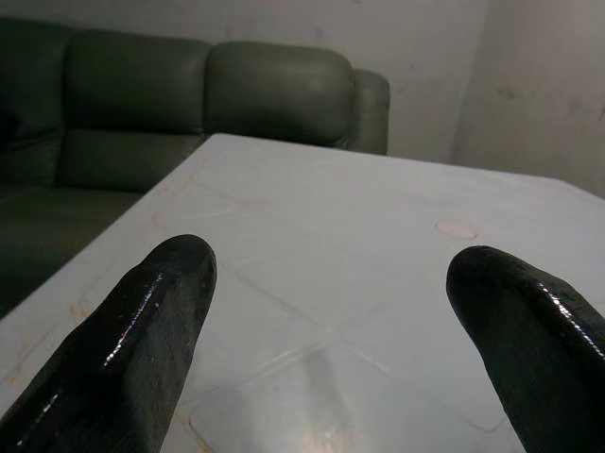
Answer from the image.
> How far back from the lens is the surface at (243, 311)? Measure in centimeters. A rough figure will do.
28 cm
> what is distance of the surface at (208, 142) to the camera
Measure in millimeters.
767 mm
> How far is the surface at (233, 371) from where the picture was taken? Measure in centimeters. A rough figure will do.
22 cm
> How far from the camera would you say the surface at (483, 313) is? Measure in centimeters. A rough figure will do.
9 cm
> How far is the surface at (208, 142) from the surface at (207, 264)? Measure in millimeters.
718 mm
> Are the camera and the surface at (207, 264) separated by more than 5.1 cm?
Yes
